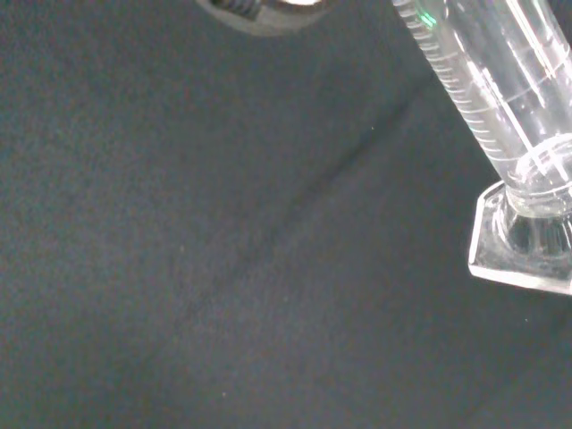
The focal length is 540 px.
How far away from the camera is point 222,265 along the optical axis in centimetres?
32.1

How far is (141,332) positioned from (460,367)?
227 millimetres

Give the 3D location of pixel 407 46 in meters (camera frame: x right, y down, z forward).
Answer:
(0.065, -0.092, 0.297)

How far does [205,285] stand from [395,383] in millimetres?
161

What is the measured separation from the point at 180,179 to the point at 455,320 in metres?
0.21

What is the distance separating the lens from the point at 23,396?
0.32m

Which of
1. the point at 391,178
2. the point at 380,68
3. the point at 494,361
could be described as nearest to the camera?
the point at 380,68

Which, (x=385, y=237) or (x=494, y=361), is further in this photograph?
(x=494, y=361)

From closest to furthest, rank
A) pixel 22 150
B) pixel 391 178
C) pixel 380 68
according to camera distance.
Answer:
pixel 22 150 < pixel 380 68 < pixel 391 178

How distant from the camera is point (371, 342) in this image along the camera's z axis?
1.214 ft

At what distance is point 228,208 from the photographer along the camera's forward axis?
1.012ft

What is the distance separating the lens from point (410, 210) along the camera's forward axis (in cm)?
33.8

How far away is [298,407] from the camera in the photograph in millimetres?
376

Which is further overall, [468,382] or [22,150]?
[468,382]

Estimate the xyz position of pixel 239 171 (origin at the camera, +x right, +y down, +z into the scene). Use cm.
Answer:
(-2.7, -2.5, 30.2)

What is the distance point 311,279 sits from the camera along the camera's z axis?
0.34 m

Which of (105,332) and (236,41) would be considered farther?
(105,332)

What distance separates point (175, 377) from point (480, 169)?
0.751 ft

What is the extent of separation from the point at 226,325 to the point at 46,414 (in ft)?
0.39

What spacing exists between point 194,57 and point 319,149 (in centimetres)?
8.4

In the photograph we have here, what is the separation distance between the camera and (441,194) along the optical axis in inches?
13.32

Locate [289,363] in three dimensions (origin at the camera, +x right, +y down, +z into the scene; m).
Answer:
(0.000, 0.098, 0.360)

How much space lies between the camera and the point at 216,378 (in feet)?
1.15
